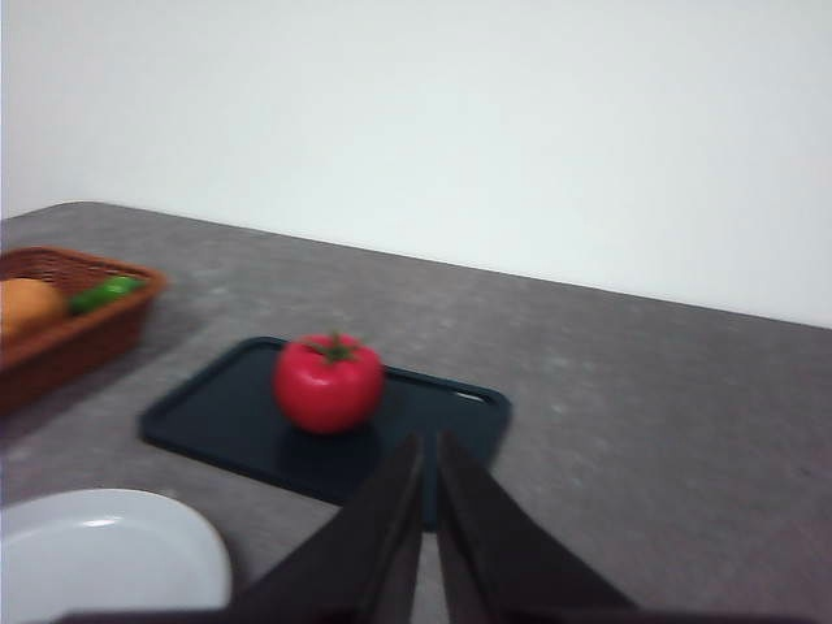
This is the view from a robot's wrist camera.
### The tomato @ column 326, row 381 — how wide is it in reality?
Roughly 8.1 cm.

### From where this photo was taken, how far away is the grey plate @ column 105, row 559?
34.1 cm.

